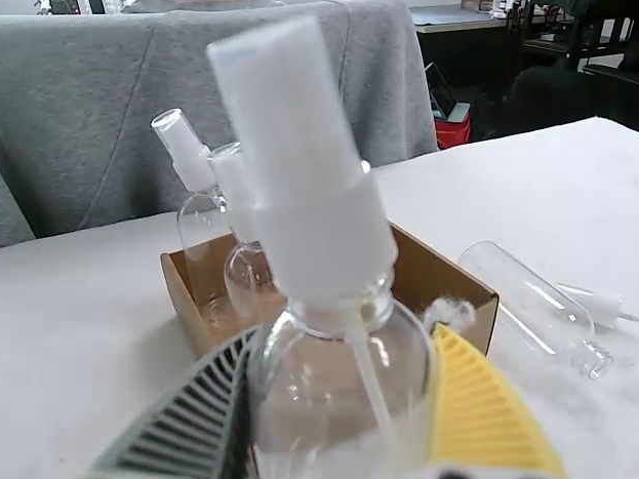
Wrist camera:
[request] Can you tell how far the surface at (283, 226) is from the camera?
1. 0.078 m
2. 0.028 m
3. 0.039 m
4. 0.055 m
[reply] 1.
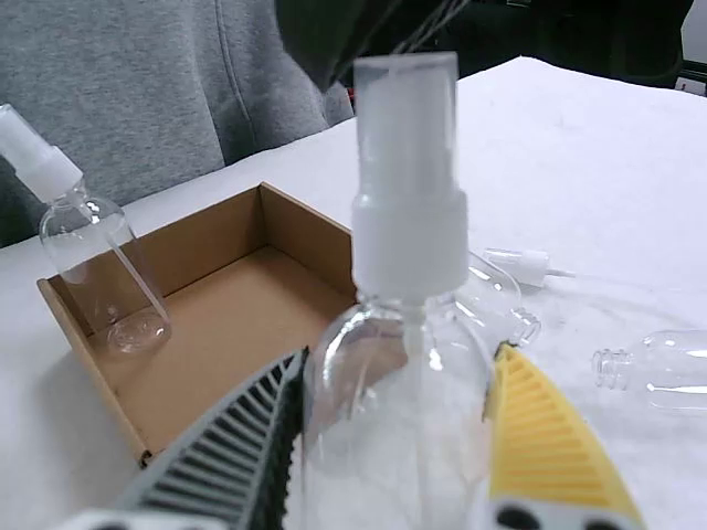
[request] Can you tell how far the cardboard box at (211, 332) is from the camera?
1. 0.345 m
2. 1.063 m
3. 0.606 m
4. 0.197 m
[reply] 1.
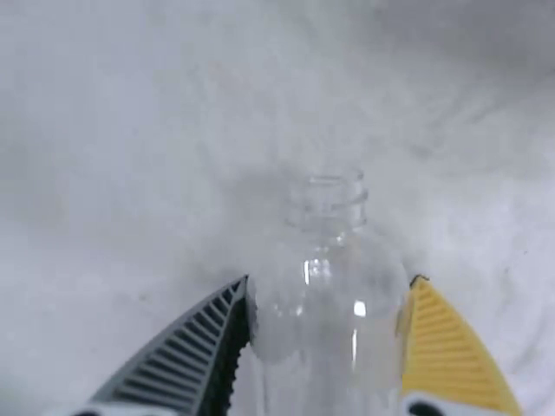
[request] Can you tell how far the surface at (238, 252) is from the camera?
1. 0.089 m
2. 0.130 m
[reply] 2.
